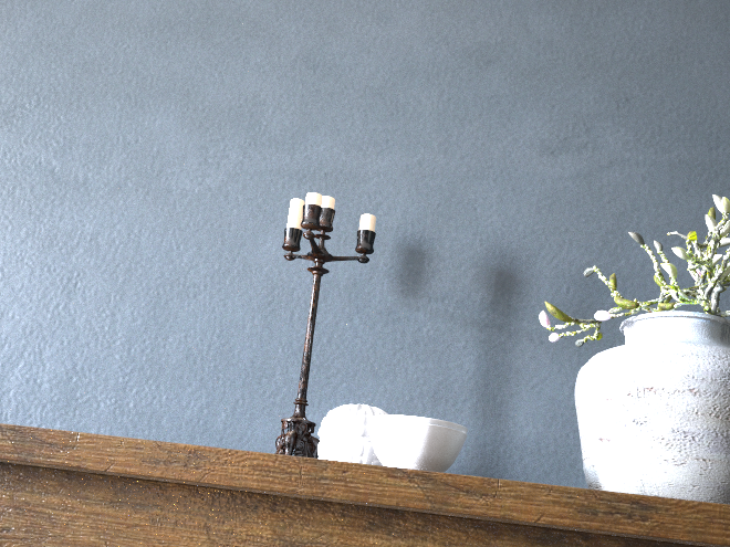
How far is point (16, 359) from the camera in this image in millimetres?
1602

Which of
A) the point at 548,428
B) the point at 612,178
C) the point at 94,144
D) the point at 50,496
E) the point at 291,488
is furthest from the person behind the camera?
the point at 94,144

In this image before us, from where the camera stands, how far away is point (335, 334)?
1558mm

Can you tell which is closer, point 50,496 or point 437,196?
point 50,496

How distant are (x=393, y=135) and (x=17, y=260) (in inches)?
26.8

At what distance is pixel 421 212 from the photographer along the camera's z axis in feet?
5.26

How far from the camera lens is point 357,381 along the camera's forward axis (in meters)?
1.53

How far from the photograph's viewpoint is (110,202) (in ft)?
5.48

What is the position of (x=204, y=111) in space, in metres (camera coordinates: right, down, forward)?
(-0.28, -0.29, 1.71)

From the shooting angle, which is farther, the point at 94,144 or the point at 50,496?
the point at 94,144

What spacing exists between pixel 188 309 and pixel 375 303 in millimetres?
307

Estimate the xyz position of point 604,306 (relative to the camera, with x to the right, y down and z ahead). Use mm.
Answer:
(365, 50, 1525)

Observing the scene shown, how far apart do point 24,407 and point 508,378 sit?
776 mm

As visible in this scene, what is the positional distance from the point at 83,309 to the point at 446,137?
0.67 meters

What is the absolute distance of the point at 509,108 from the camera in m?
1.64

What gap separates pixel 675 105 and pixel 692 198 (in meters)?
0.16

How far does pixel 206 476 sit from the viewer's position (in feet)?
3.40

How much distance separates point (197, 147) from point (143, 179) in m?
0.11

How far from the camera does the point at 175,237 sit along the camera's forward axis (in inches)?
64.5

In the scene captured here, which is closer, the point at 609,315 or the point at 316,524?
the point at 316,524

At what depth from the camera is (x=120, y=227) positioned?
1656 millimetres

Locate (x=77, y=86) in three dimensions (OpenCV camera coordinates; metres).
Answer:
(-0.52, -0.34, 1.75)

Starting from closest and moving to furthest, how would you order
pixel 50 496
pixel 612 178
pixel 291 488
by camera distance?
pixel 291 488
pixel 50 496
pixel 612 178
